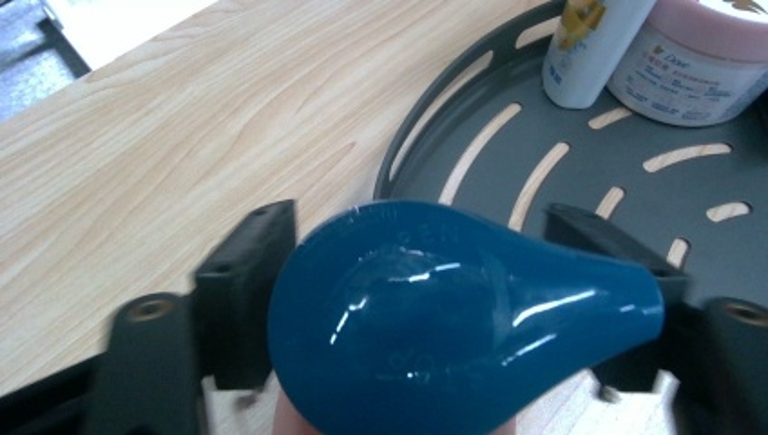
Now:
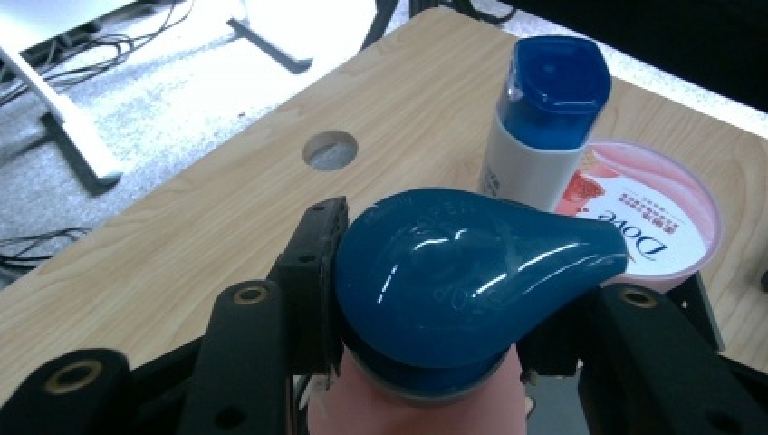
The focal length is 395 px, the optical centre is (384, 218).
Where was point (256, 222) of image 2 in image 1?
[316, 38]
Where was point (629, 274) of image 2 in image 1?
[764, 23]
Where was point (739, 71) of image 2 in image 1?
out of view
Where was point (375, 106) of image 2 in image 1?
out of view
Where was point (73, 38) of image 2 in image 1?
out of view
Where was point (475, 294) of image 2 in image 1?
moved
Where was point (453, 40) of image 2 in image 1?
out of view
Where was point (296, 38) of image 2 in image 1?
out of view
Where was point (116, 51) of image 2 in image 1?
out of view
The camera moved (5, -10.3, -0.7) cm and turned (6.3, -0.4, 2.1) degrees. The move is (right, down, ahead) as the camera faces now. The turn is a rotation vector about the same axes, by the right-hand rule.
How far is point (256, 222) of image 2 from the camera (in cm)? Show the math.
Match in image 1: (316, 38)
Lens distortion: small
Without the rotation = (316, 38) rotated by (-6.3, 0.4, -2.1) degrees = (316, 91)
Disparity in y = 91 - 222 = -131 px
Pixels from centre = 91 - 218 = -127 px
Depth = (focal length * move down - pixels from centre * move ahead) / disparity = (395 * (-10.3) - (-127) * (-0.7)) / (-131) = (-4068.5 - 88.9) / (-131) = -4157.4 / (-131) = 31.7 cm
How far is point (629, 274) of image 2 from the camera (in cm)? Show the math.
Match in image 1: (764, 23)
Lens distortion: small
Without the rotation = (764, 23) rotated by (-6.3, 0.4, -2.1) degrees = (745, 60)
Disparity in y = 60 - 274 = -214 px
Pixels from centre = 60 - 218 = -158 px
Depth = (focal length * move down - pixels from centre * move ahead) / disparity = (395 * (-10.3) - (-158) * (-0.7)) / (-214) = (-4068.5 - 110.6) / (-214) = -4179.1 / (-214) = 19.5 cm
